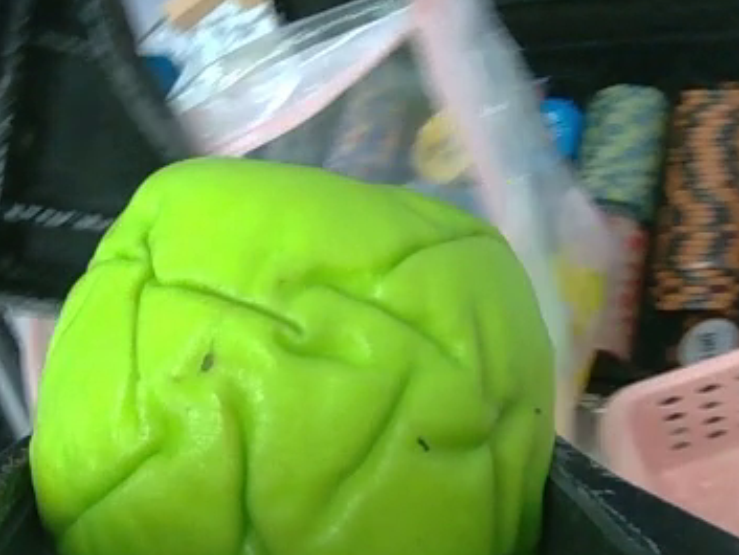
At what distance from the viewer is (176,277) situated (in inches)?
4.09

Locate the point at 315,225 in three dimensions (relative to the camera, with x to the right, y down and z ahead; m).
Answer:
(-0.007, -0.006, 0.106)

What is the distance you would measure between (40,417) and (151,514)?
2.2 centimetres

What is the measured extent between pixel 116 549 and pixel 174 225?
0.125 ft

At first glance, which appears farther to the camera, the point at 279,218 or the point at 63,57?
the point at 63,57

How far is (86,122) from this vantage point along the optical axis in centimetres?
20.3

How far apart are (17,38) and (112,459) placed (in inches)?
4.78

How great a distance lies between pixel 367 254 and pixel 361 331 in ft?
0.03

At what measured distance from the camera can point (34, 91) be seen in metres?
0.20

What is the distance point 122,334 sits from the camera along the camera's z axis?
10.2 cm

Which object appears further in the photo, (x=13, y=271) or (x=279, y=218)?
(x=13, y=271)

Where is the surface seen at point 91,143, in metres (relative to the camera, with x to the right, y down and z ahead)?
(-0.064, -0.031, 0.204)

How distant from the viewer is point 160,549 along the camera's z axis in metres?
0.10

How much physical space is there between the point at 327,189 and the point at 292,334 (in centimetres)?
2.2

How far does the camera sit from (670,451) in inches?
15.66

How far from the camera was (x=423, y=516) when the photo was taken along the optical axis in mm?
99

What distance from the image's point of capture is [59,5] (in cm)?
19.1

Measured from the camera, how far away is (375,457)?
0.10 m

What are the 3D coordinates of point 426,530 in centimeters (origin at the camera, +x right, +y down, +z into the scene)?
(0.6, 2.8, 9.9)
